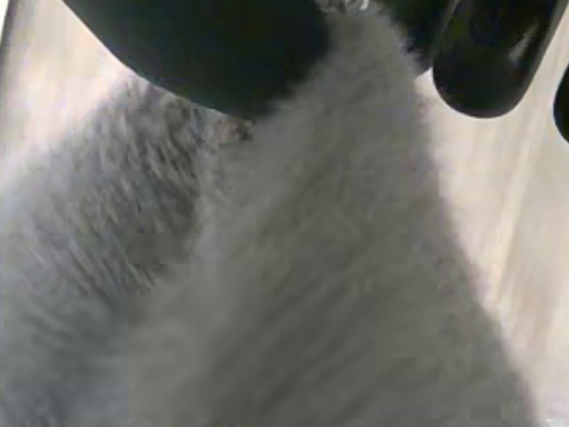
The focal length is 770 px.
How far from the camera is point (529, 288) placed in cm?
55.7

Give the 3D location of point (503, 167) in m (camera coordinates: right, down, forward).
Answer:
(0.165, -0.034, 0.561)

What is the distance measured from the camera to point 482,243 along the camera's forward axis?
0.575 m

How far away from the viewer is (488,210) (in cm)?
56.9

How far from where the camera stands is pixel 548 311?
1.806 feet

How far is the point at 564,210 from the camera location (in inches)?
21.24

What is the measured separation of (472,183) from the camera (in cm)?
57.5

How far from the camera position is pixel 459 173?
0.582 meters

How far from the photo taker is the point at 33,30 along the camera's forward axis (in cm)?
81.9

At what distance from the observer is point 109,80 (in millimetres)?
767
